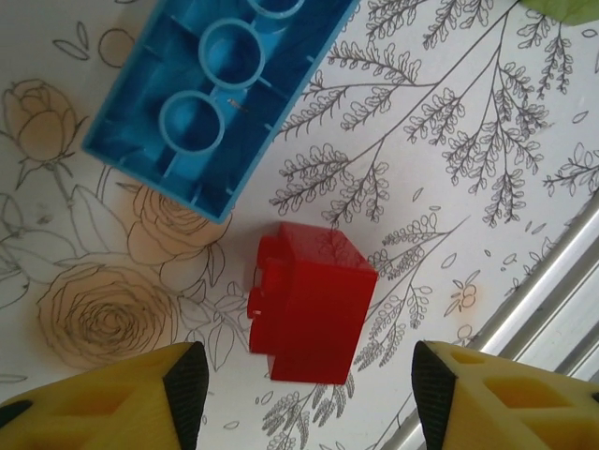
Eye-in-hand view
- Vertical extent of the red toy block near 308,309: 0.031m.
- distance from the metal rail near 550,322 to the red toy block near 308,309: 0.112m.
